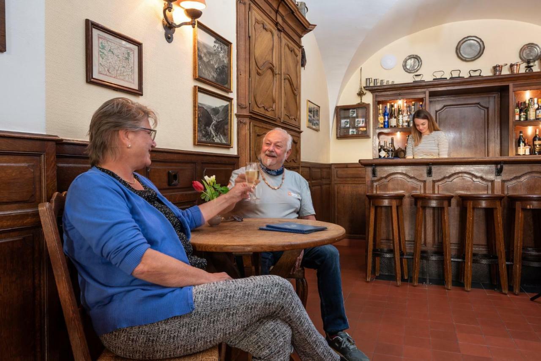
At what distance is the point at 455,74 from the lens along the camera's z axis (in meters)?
6.00

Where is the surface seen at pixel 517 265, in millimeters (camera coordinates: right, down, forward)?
(2187, 752, 3297)

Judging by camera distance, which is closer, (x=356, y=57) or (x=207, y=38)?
(x=207, y=38)

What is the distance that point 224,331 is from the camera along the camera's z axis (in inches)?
46.6

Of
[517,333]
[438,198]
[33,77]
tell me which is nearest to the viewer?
[33,77]

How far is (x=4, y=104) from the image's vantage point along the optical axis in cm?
129

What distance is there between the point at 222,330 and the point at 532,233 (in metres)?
3.50

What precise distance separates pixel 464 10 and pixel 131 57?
5526mm

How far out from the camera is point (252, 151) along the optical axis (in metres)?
3.33

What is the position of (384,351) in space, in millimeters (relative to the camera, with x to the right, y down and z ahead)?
(676, 1014, 2199)

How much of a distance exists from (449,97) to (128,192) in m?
6.20

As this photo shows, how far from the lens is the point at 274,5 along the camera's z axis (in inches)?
150

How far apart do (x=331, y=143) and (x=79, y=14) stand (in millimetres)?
5290

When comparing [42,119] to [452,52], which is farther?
[452,52]

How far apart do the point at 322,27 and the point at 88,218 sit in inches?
195

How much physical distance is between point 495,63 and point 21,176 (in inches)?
258

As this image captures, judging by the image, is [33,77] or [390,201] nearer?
[33,77]

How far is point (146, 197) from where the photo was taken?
141cm

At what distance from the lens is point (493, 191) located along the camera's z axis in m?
3.57

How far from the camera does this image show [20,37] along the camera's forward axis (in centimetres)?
134

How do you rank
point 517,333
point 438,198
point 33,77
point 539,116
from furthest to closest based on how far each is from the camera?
point 539,116
point 438,198
point 517,333
point 33,77

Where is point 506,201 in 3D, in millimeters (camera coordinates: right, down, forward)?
(2258, 204, 3557)

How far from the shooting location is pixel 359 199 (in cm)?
605
